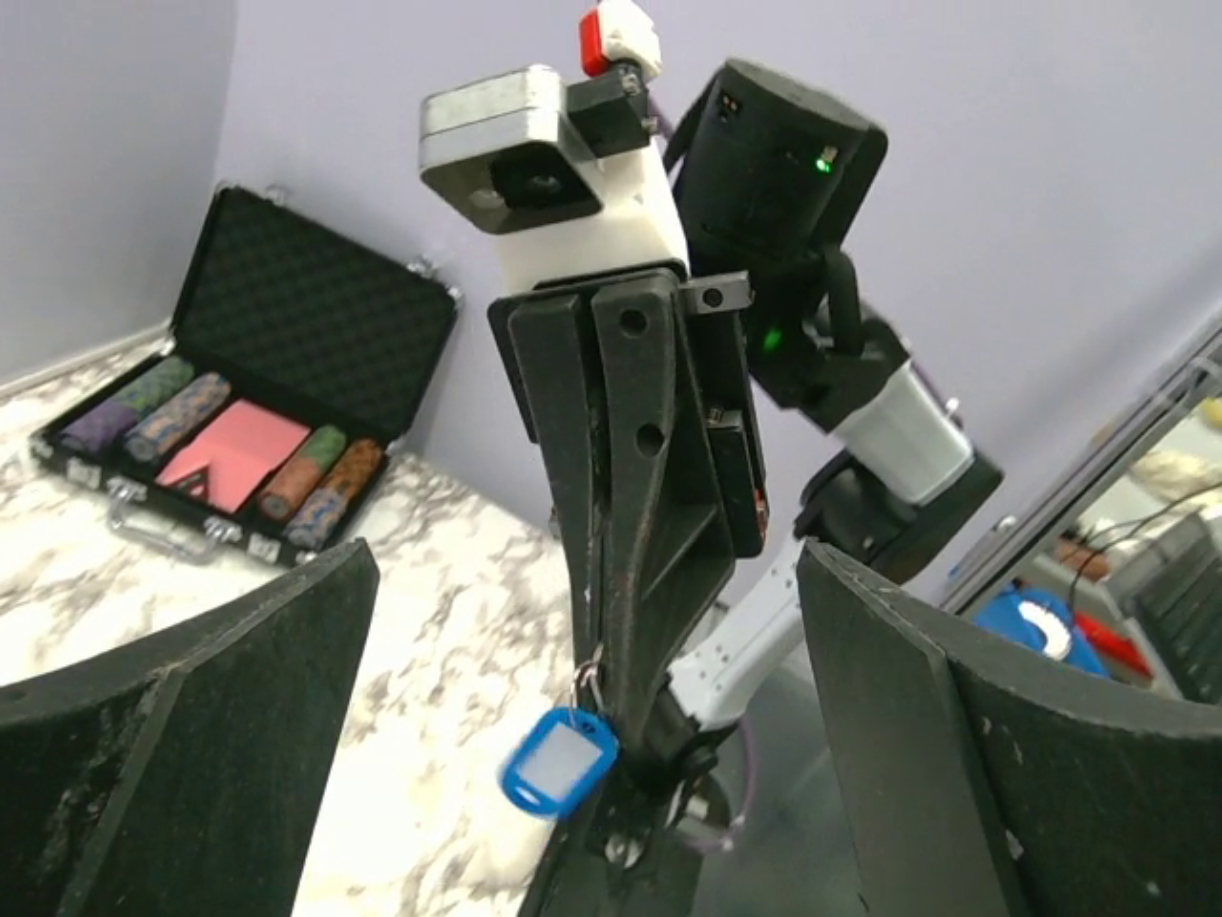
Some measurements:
Operator: Let me know the depth of the black case located at (325, 333).
1: 70.3 inches
2: 35.1 inches
Robot: 2
Operator: Please estimate how far the blue tag located at (562, 759) lies from the black case located at (325, 333).
1: 53.2 inches
2: 31.7 inches
Robot: 2
Operator: What distance is the blue tag located at (562, 759) from the camera at?
1: 23.2 inches
2: 13.5 inches
3: 7.8 inches
4: 4.6 inches
Robot: 3
